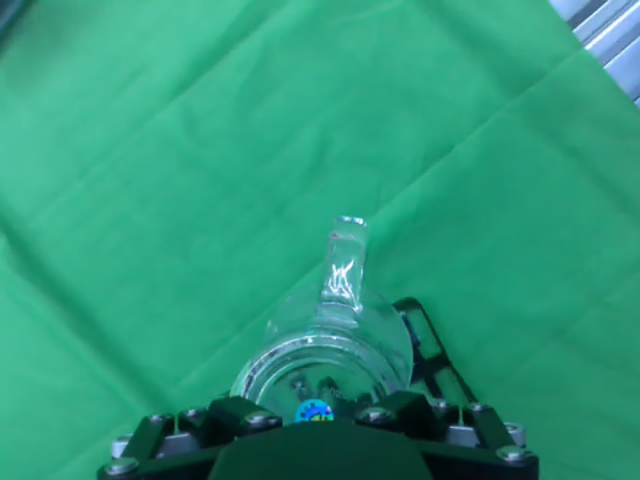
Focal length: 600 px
(1) Next, the distance between the spot at pixel (362, 58) and the spot at pixel (63, 122). (Unit: centimetres) Roughly is fine.
Solution: 25 centimeters
(2) Next, the distance between the spot at pixel (43, 100) and the spot at pixel (627, 424). (Unit: centimetres) Roughly is fine.
Solution: 56 centimeters
(3) Next, the distance between the spot at pixel (524, 244) and the spot at pixel (96, 296). (Unit: centimetres) Roughly is fine.
Solution: 36 centimeters
